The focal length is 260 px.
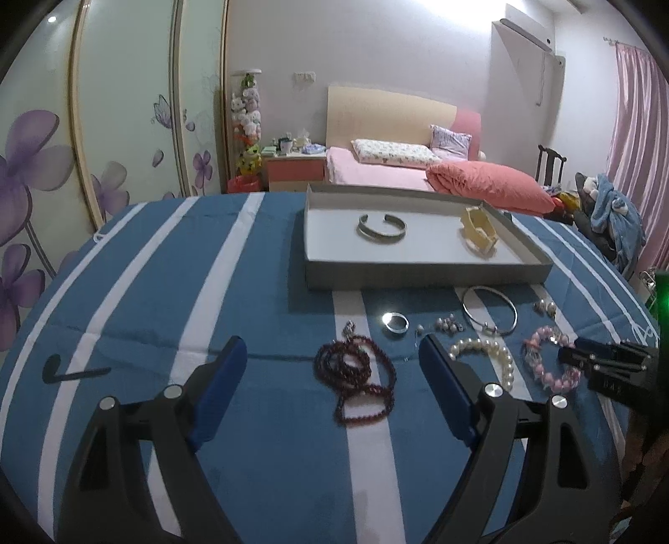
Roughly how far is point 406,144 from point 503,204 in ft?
3.916

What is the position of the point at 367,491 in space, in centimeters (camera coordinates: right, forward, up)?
(2.0, 10.9, -12.8)

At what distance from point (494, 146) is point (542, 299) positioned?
106.89 inches

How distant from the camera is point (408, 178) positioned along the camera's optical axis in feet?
5.078

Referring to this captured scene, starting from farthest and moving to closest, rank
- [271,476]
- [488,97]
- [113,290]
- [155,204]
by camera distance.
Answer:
1. [488,97]
2. [155,204]
3. [113,290]
4. [271,476]

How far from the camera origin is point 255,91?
1.573 meters

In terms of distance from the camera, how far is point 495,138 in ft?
6.644

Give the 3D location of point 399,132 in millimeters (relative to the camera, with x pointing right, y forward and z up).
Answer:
(578, 1953, 1227)

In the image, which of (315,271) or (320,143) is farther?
(320,143)

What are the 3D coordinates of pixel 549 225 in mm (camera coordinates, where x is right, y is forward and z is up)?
(543, 467, 120)

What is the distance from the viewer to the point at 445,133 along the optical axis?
6.136ft

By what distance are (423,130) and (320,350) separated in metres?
2.343

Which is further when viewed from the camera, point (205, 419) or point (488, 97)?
point (488, 97)

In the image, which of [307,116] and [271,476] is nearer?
[271,476]

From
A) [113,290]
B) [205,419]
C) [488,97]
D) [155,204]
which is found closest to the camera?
[205,419]

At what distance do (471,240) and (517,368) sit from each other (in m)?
0.218

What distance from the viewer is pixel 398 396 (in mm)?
163

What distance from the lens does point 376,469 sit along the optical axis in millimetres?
121

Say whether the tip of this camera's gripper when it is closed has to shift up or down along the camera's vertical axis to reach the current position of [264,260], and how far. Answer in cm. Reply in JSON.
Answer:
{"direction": "up", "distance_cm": 4.9}

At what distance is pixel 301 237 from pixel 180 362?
0.679 feet

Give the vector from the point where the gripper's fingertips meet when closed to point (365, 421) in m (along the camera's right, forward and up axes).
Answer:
(0.021, 0.017, -0.062)

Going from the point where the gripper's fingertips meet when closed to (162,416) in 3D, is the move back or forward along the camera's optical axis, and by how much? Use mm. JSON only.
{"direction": "back", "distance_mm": 78}

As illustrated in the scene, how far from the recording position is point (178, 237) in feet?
1.018

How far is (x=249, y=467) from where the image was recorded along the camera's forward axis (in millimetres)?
116

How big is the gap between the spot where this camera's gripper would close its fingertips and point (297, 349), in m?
0.071

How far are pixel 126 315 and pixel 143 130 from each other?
3.777ft

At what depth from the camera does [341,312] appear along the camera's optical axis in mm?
224
